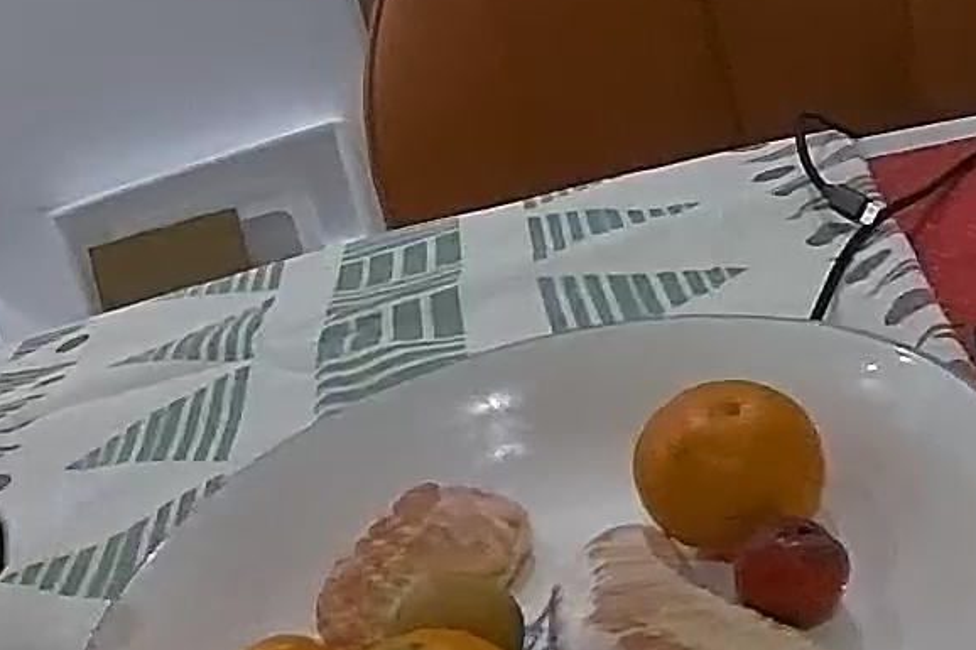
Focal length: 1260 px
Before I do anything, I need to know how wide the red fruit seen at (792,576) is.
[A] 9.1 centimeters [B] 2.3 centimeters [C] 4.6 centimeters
[B] 2.3 centimeters

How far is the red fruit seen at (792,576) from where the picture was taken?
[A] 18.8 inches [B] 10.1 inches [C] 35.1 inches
[B] 10.1 inches

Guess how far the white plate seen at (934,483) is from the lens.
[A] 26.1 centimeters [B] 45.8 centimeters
[A] 26.1 centimeters

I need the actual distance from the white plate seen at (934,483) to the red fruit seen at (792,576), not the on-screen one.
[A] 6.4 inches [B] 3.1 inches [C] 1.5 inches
[C] 1.5 inches

